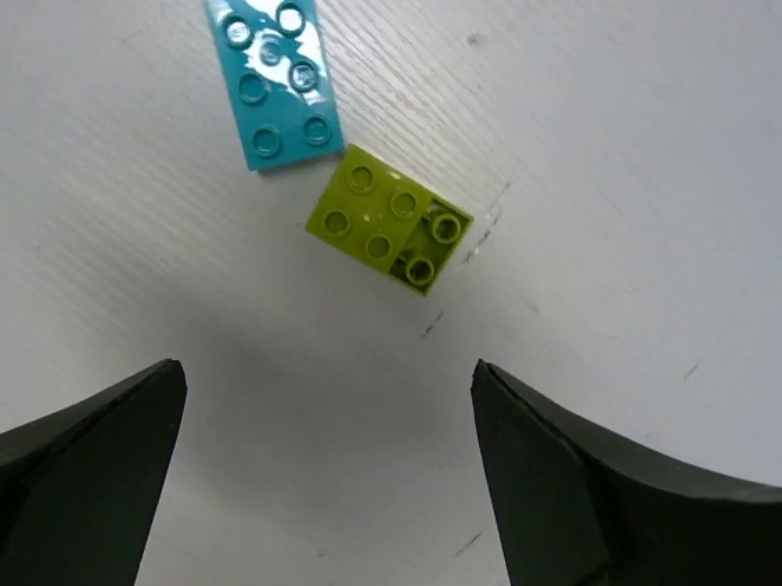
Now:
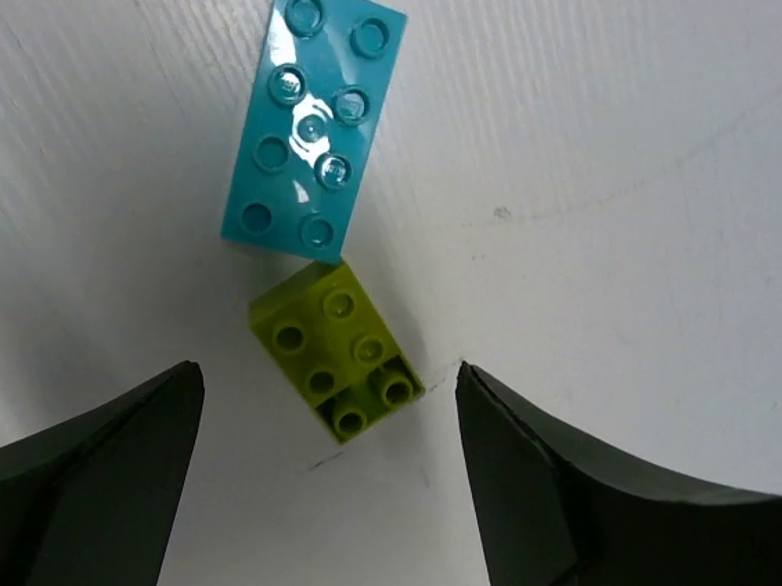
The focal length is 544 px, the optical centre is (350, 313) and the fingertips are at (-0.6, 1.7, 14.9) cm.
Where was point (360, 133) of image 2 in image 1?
[307, 37]
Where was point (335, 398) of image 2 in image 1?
[400, 258]
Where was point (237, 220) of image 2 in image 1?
[253, 152]
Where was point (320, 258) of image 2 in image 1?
[330, 149]
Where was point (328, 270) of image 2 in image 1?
[342, 155]
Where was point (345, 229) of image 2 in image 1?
[337, 116]
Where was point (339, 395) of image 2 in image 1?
[402, 254]
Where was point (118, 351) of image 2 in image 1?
[218, 292]
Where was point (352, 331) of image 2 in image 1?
[381, 195]
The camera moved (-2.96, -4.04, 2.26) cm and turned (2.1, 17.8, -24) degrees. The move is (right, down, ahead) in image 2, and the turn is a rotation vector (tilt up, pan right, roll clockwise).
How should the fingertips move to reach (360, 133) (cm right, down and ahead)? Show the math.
In image 1: (307, 37)
Lens distortion: small
Corrected for the turn = (307, 37) rotated by (-2.1, -17.8, 24) degrees = (254, 22)
Shift in y = 22 - 133 = -111 px
Pixels from centre = 22 - 313 = -291 px
Depth = (focal length × move down - pixels from centre × move ahead) / shift = (544 × (-4.04) - (-291) × 2.26) / (-111) = (-2197.76 - (-657.66)) / (-111) = -1540.1 / (-111) = 13.9 cm
Right of the camera = (x - centre x) × depth / focal length = (360 - 350) × 13.9 / 544 = 0.3 cm
Down from the camera = (y - centre y) × depth / focal length = (133 - 313) × 13.9 / 544 = -4.6 cm
Offset = (right, down, depth) - fingertips = (0.3, -4.6, 13.9) - (-0.6, 1.7, 14.9) = (0.9, -6.3, -1.0) cm
Is that point where the fingertips would close? no
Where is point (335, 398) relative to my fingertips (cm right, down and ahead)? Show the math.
In image 1: (400, 258)
Lens distortion: small
Corrected for the turn = (400, 258) rotated by (-2.1, -17.8, 24) degrees = (248, 267)
Shift in y = 267 - 398 = -131 px
Pixels from centre = 267 - 313 = -46 px
Depth = (focal length × move down - pixels from centre × move ahead) / shift = (544 × (-4.04) - (-46) × 2.26) / (-131) = (-2197.76 - (-103.96)) / (-131) = -2093.8 / (-131) = 16.0 cm
Right of the camera = (x - centre x) × depth / focal length = (335 - 350) × 16.0 / 544 = -0.4 cm
Down from the camera = (y - centre y) × depth / focal length = (398 - 313) × 16.0 / 544 = 2.5 cm
Offset = (right, down, depth) - fingertips = (-0.4, 2.5, 16.0) - (-0.6, 1.7, 14.9) = (0.2, 0.8, 1.1) cm
Is that point where the fingertips would close? maybe
